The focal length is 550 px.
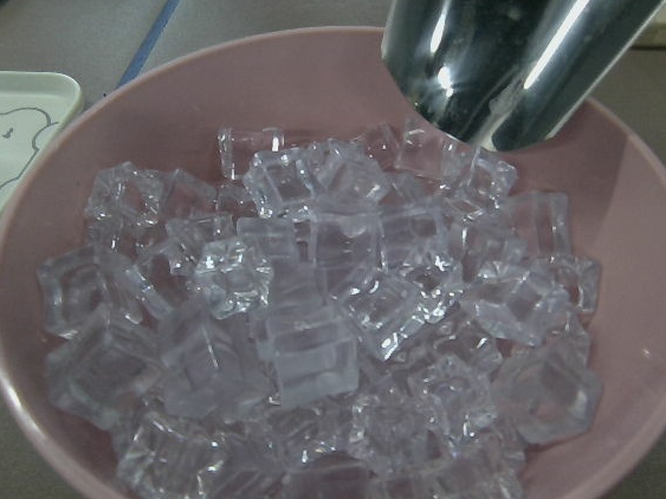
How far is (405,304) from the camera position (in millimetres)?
188

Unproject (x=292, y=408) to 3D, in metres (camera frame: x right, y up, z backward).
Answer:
(-0.012, -0.048, -0.168)

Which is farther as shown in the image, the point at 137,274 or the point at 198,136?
the point at 198,136

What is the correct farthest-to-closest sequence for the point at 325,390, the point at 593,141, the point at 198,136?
the point at 198,136 → the point at 593,141 → the point at 325,390

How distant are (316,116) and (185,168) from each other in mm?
61

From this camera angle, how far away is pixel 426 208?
21.0 centimetres

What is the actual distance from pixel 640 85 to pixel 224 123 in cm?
28.3

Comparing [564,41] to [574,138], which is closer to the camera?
[564,41]

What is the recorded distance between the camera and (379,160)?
0.769 feet

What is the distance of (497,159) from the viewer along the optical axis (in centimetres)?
21.8

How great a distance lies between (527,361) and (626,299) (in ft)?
0.132

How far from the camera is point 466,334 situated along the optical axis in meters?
0.185

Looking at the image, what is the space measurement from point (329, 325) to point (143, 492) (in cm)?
6.9

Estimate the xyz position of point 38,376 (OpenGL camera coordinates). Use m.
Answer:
(-0.078, -0.034, -0.146)

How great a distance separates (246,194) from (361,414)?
0.096 metres

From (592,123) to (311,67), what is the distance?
0.113m

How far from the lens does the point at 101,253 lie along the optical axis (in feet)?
0.597

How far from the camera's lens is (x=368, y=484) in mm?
157

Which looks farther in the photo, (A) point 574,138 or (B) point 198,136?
(B) point 198,136

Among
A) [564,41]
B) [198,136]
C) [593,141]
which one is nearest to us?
[564,41]

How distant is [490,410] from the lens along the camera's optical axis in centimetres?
16.7

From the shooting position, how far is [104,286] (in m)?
0.175

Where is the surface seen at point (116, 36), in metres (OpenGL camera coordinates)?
(-0.165, 0.163, -0.421)
